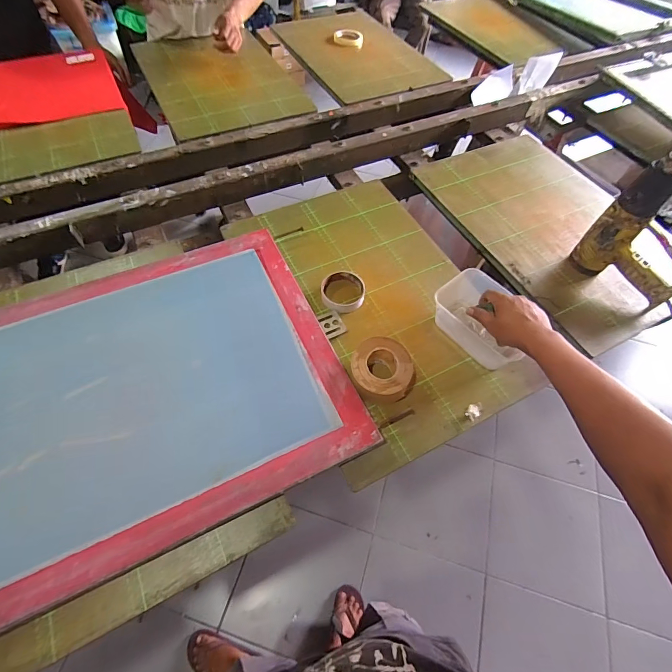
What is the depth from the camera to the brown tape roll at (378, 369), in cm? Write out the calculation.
Edge pixels: (349, 369), (415, 369)
Actual span across the line of sight ≈ 10.8 cm
Span in the image = 415 − 349 = 66 px
Focal length ≈ 370 px
Distance from the camera = focal length × actual span / span in the image = 370 × 10.8 / 66 = 60.5 cm
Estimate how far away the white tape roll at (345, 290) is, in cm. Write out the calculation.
Edge pixels: (320, 292), (365, 292)
Actual span across the line of sight ≈ 8.6 cm
Span in the image = 365 − 320 = 45 px
Distance from the camera = focal length × actual span / span in the image = 370 × 8.6 / 45 = 70.7 cm
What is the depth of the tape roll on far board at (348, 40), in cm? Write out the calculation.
Edge pixels: (332, 35), (363, 40)
Actual span across the line of sight ≈ 11.0 cm
Span in the image = √((363 − 332)² + (40 − 35)²) = 31 px
Distance from the camera = focal length × actual span / span in the image = 370 × 11.0 / 31 = 131.3 cm
